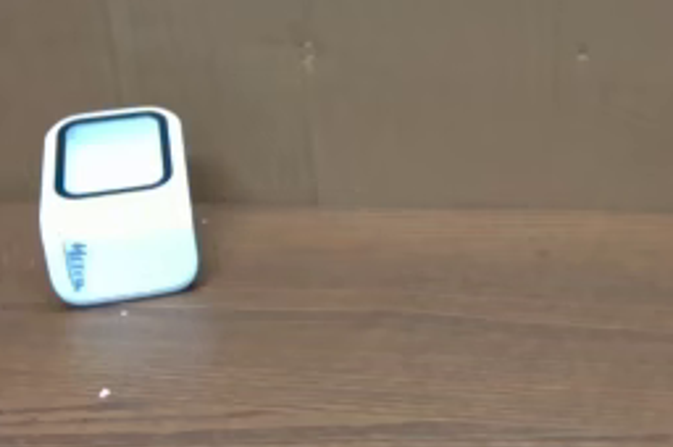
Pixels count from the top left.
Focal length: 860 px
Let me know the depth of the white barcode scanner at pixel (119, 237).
51.1 centimeters
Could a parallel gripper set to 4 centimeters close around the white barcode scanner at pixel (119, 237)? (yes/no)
no
